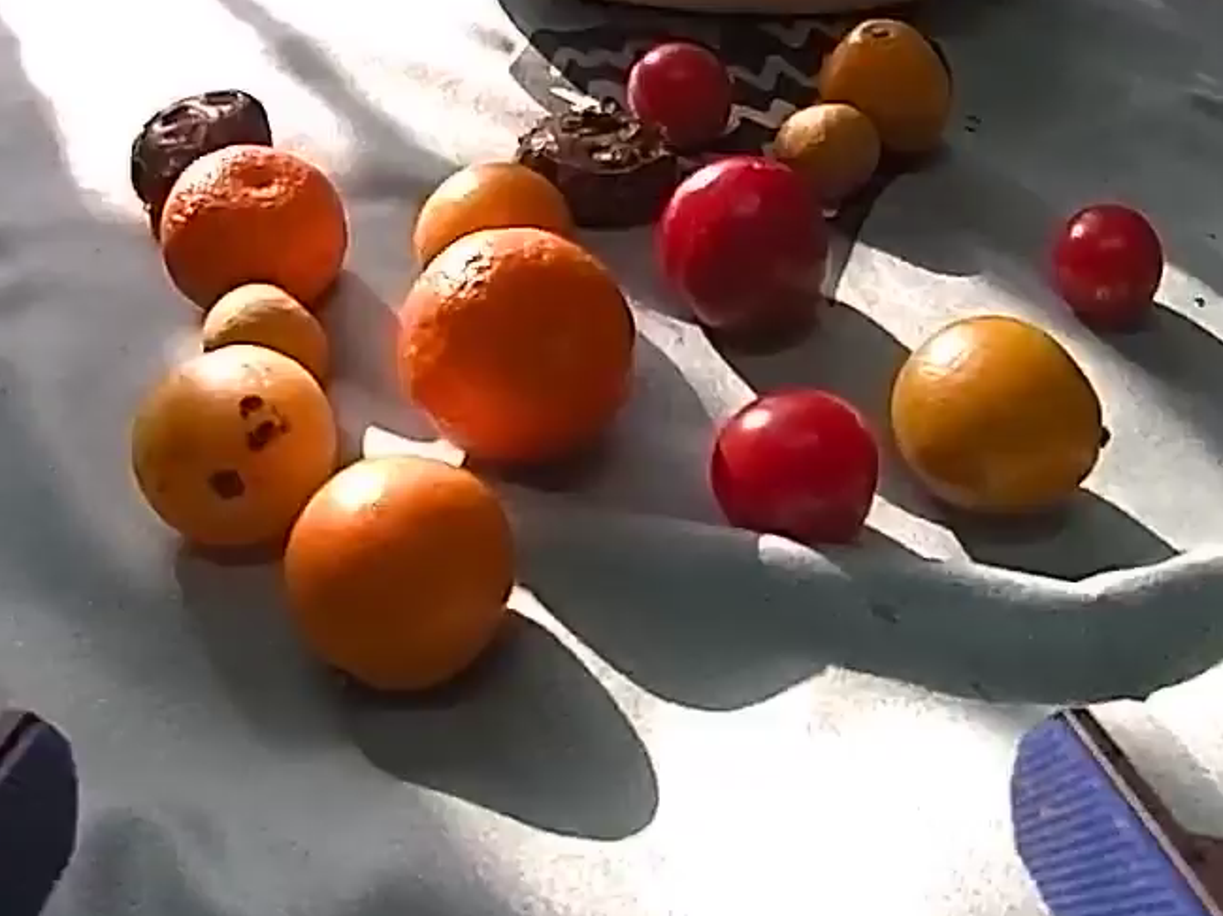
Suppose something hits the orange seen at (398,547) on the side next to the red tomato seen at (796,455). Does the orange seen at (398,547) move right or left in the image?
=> left
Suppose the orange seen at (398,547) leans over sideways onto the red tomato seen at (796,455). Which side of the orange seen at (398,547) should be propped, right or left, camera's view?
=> right
